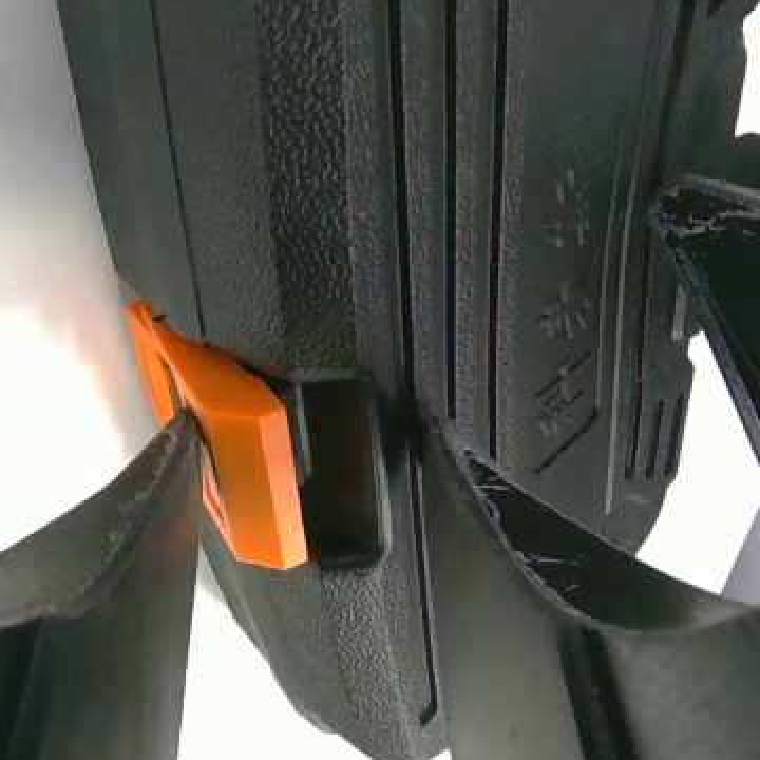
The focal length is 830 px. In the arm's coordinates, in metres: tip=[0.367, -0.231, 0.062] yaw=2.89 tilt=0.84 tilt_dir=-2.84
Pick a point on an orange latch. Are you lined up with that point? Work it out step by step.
Orange latch: pixel (218, 433)
Going straight down, the gripper lands at: (317, 436)
Gap right in the picture ≈ -0.018 m
Gap up in the picture ≈ 0.006 m
Picture right, in the arm's axes = (cos(yaw), sin(yaw)) = (cos(2.89), sin(2.89)) = (-0.969, 0.249)
Picture up, in the arm's axes = (-sin(yaw), cos(yaw)) = (-0.249, -0.969)
Move = gap right × picture right + gap up × picture up = -0.018 × (-0.969, 0.249) + 0.006 × (-0.249, -0.969) = (0.016, -0.010) m
Target = tip + move = (0.367, -0.231) + (0.016, -0.010) = (0.383, -0.241) m
Distance to move = √(0.016² + (-0.010)²) = 0.019 m
Lined up (within 0.02 m)? 0.019 < 0.02, so yes
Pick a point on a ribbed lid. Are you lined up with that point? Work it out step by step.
Ribbed lid: pixel (340, 98)
Going straight down, the gripper lands at: (317, 436)
Gap right in the picture ≈ -0.001 m
Gap up in the picture ≈ 0.061 m
Picture right, in the arm's axes = (cos(yaw), sin(yaw)) = (cos(2.89), sin(2.89)) = (-0.969, 0.249)
Picture up, in the arm's axes = (-sin(yaw), cos(yaw)) = (-0.249, -0.969)
Move = gap right × picture right + gap up × picture up = -0.001 × (-0.969, 0.249) + 0.061 × (-0.249, -0.969) = (-0.014, -0.059) m
Target = tip + move = (0.367, -0.231) + (-0.014, -0.059) = (0.353, -0.290) m
Distance to move = √((-0.014)² + (-0.059)²) = 0.061 m
Lined up (within 0.02 m)? 0.061 ≥ 0.02, so no
